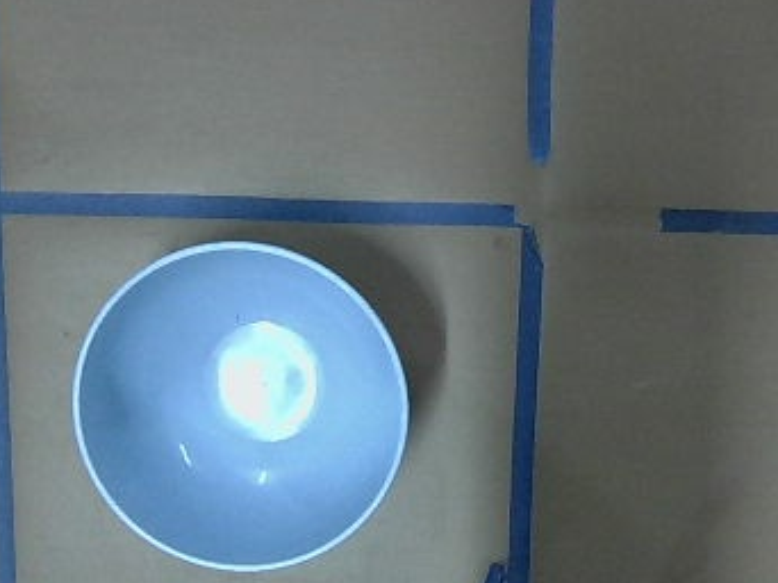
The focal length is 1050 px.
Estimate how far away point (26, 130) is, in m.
0.459
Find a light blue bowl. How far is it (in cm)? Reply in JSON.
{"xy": [237, 379], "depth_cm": 47.8}
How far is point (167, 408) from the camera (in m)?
0.471
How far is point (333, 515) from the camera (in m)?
0.452
